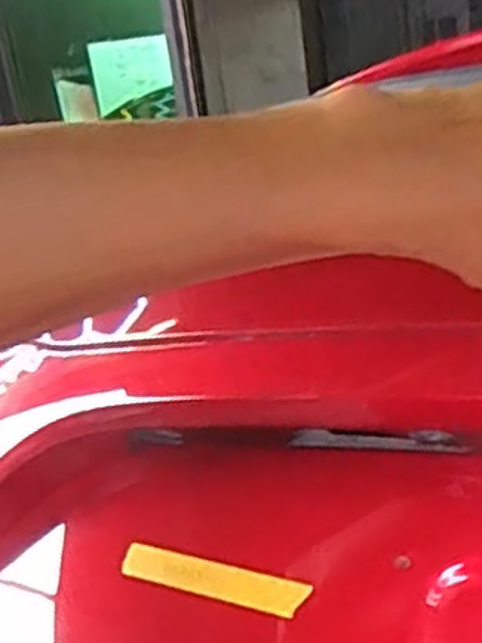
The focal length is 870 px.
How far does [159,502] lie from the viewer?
50.7 centimetres

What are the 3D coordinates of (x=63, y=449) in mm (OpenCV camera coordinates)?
(-104, 76, 507)

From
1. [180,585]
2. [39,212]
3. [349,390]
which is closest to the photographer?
[39,212]

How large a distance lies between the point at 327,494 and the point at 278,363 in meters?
0.107

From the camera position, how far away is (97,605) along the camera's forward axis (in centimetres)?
48.6

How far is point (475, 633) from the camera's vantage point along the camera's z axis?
383 millimetres

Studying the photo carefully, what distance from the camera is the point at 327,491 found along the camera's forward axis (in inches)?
18.77

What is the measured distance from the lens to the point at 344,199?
26.6 cm

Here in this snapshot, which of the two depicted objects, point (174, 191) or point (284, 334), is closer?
point (174, 191)

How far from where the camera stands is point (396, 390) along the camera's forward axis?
0.374m

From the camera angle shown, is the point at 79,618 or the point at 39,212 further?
the point at 79,618

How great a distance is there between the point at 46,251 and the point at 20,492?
302mm

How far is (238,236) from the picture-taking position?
10.56 inches

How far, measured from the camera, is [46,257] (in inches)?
10.37

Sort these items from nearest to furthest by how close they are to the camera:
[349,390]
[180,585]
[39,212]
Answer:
[39,212] → [349,390] → [180,585]

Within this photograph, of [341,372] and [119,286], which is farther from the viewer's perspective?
[341,372]

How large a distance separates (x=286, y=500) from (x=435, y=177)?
26.2 centimetres

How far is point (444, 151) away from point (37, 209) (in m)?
0.126

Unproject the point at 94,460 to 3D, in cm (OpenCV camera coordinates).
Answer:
(-8.7, 8.3, 51.3)

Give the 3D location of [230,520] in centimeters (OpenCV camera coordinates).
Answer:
(-0.6, 11.6, 49.7)

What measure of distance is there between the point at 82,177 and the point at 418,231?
105 mm

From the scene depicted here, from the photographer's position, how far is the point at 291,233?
268 millimetres

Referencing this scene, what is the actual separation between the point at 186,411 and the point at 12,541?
0.197 metres
